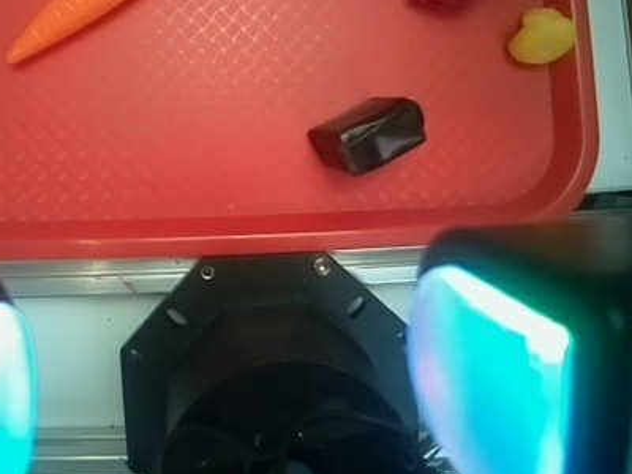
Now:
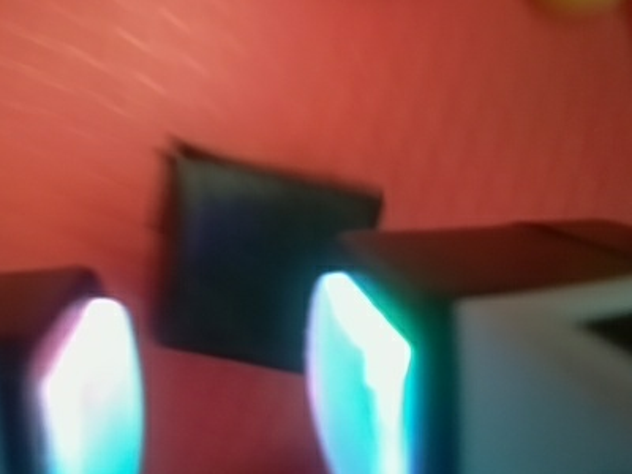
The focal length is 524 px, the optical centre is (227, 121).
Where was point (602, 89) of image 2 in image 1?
[526, 113]
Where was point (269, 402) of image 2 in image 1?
[322, 184]
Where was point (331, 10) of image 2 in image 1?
[412, 29]
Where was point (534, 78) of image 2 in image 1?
[494, 95]
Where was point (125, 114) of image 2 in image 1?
[309, 39]
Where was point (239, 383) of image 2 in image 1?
[312, 171]
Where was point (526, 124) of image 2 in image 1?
[482, 114]
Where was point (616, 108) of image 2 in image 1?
[530, 125]
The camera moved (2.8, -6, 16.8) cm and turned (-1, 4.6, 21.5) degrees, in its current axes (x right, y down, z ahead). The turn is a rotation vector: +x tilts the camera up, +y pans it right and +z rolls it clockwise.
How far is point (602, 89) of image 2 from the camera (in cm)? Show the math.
Match in image 1: (526, 113)
Lens distortion: too large to triangulate
Depth ~ 14.6 cm
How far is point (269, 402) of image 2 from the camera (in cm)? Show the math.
Match in image 1: (322, 184)
Lens distortion: small
With the camera's turn undone = (322, 184) rotated by (1, -4.6, -21.5) degrees = (294, 143)
Shift in y = 143 - 402 = -259 px
Pixels from centre = 143 - 121 = 22 px
Depth = (focal length * move down - pixels from centre * move ahead) / shift = (524 * (-6) - 22 * 16.8) / (-259) = (-3144 - 369.6) / (-259) = -3513.6 / (-259) = 13.6 cm
